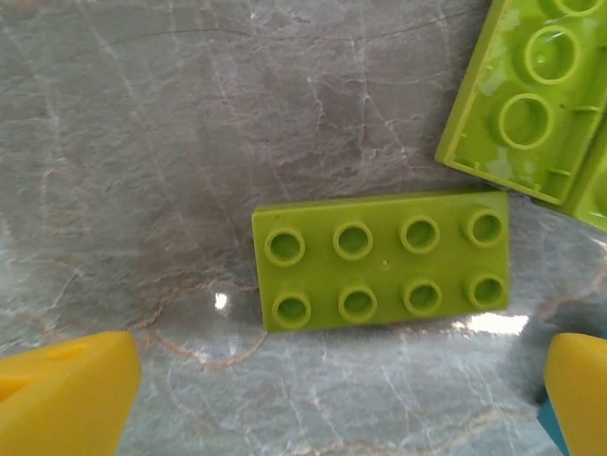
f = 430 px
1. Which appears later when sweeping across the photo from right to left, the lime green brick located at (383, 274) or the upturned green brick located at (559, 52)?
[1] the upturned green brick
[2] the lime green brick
2
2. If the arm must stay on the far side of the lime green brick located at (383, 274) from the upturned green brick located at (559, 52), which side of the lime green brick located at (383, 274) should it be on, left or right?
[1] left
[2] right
1
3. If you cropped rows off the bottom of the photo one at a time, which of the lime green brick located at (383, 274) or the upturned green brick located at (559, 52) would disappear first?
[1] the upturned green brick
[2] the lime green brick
2
